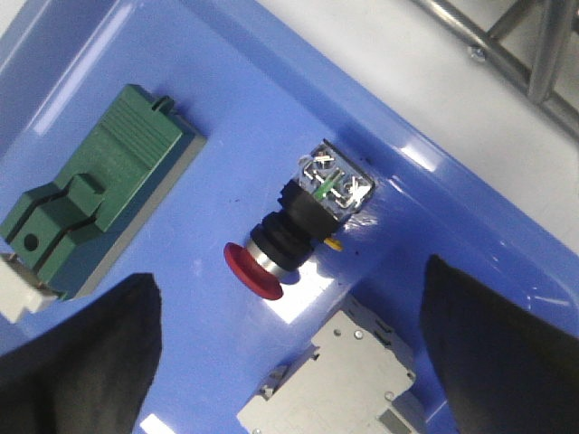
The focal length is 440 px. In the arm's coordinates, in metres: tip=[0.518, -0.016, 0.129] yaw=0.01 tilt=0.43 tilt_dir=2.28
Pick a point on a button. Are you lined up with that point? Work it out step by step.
Button: at (293, 231)
Going straight down, the gripper lands at: (347, 259)
Offset right in the image ≈ -0.021 m
Offset up in the image ≈ 0.015 m
Image right, in the arm's axes = (cos(yaw), sin(yaw)) = (cos(0.01), sin(0.01)) = (1.000, 0.010)
Image up, in the arm's axes = (-sin(yaw), cos(yaw)) = (-0.010, 1.000)
Move = offset right × image right + offset up × image up = -0.021 × (1.000, 0.010) + 0.015 × (-0.010, 1.000) = (-0.021, 0.015) m
New position = tip + move = (0.518, -0.016) + (-0.021, 0.015) = (0.497, -0.001) m
Length of the move = √((-0.021)² + 0.015²) = 0.026 m
Lined up (within 0.02 m)? 0.026 ≥ 0.02, so no
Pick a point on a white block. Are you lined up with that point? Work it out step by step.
White block: at (340, 384)
Going straight down, the gripper lands at: (347, 259)
Offset right in the image ≈ 0.004 m
Offset up in the image ≈ -0.047 m
Image right, in the arm's axes = (cos(yaw), sin(yaw)) = (cos(0.01), sin(0.01)) = (1.000, 0.010)
Image up, in the arm's axes = (-sin(yaw), cos(yaw)) = (-0.010, 1.000)
Move = offset right × image right + offset up × image up = 0.004 × (1.000, 0.010) + (-0.047) × (-0.010, 1.000) = (0.004, -0.047) m
New position = tip + move = (0.518, -0.016) + (0.004, -0.047) = (0.522, -0.063) m
Length of the move = √(0.004² + (-0.047)²) = 0.047 m
Lined up (within 0.02 m)? 0.047 ≥ 0.02, so no
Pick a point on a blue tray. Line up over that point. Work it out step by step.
Blue tray: at (235, 117)
Going straight down, the gripper lands at: (347, 259)
Offset right in the image ≈ -0.061 m
Offset up in the image ≈ 0.071 m
Image right, in the arm's axes = (cos(yaw), sin(yaw)) = (cos(0.01), sin(0.01)) = (1.000, 0.010)
Image up, in the arm's axes = (-sin(yaw), cos(yaw)) = (-0.010, 1.000)
Move = offset right × image right + offset up × image up = -0.061 × (1.000, 0.010) + 0.071 × (-0.010, 1.000) = (-0.062, 0.070) m
New position = tip + move = (0.518, -0.016) + (-0.062, 0.070) = (0.456, 0.054) m
Length of the move = √((-0.062)² + 0.070²) = 0.094 m
Lined up already (within 0.02 m)? 0.094 ≥ 0.02, so no
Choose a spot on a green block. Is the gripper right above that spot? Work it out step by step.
Green block: at (90, 212)
Going straight down, the gripper lands at: (347, 259)
Offset right in the image ≈ -0.122 m
Offset up in the image ≈ 0.019 m
Image right, in the arm's axes = (cos(yaw), sin(yaw)) = (cos(0.01), sin(0.01)) = (1.000, 0.010)
Image up, in the arm's axes = (-sin(yaw), cos(yaw)) = (-0.010, 1.000)
Move = offset right × image right + offset up × image up = -0.122 × (1.000, 0.010) + 0.019 × (-0.010, 1.000) = (-0.122, 0.018) m
New position = tip + move = (0.518, -0.016) + (-0.122, 0.018) = (0.396, 0.002) m
Length of the move = √((-0.122)² + 0.018²) = 0.123 m
Lined up (within 0.02 m)? 0.123 ≥ 0.02, so no
